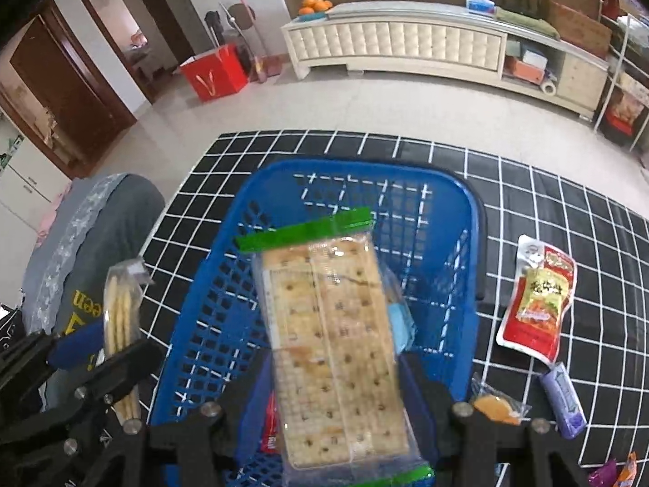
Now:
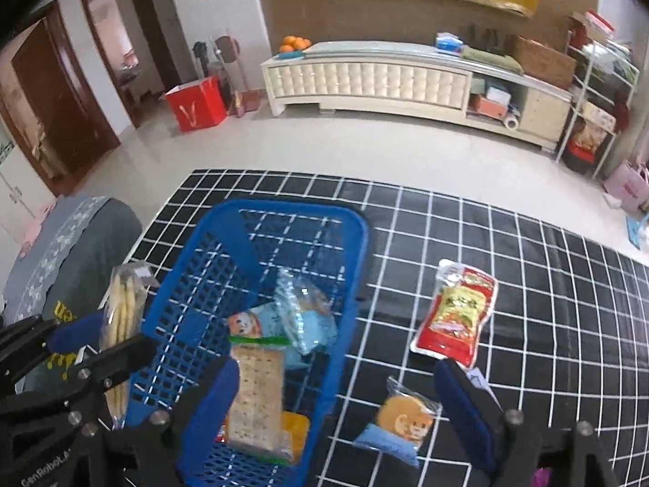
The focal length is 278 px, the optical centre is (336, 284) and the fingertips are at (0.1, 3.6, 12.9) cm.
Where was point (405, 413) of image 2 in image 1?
[492, 416]
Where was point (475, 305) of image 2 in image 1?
[560, 291]
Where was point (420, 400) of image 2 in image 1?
[507, 401]
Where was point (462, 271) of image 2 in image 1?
[542, 251]
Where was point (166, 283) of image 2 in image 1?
[206, 265]
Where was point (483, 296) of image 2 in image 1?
[566, 280]
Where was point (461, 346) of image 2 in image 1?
[547, 338]
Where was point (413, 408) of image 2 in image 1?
[500, 411]
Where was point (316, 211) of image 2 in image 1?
[386, 174]
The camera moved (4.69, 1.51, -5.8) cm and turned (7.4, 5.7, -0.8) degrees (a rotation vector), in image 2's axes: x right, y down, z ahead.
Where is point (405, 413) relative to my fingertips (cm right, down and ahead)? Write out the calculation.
In image 1: (492, 416)
Lens distortion: too large to triangulate
Depth by eye ≈ 24.6 cm
Right of the camera ≈ 6.8 cm
Down from the camera ≈ 12.6 cm
Offset = (right, down, depth) − fingertips = (6.8, 12.6, 24.6) − (0.1, 3.6, 12.9) = (6.7, 9.0, 11.7) cm
Between the fingers? no
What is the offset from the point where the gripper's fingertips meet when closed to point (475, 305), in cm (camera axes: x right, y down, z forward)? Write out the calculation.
In image 1: (560, 291)
Lens distortion: too large to triangulate
Depth by eye ≈ 29.8 cm
Right of the camera ≈ 16.4 cm
Down from the camera ≈ 2.5 cm
Offset = (right, down, depth) − fingertips = (16.4, 2.5, 29.8) − (0.1, 3.6, 12.9) = (16.3, -1.1, 16.9) cm
Between the fingers? no
